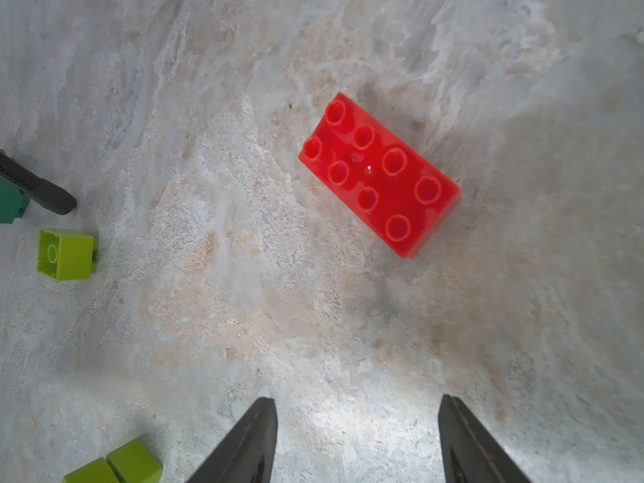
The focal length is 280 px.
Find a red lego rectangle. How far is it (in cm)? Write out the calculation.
Position in the image: (378, 174)
Edge pixels: (315, 128), (437, 227)
Size in pixels = sqrt((437 - 315)^2 + (227 - 128)^2) = 157 px
Real size ≈ 6.4 cm
Depth = focal length * real size / size in pixels = 280 * 6.4 / 157 = 11.4 cm
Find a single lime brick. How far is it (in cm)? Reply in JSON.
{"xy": [66, 254], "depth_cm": 20.2}
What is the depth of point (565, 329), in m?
0.102
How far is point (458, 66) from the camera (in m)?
0.116
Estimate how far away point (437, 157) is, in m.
0.119
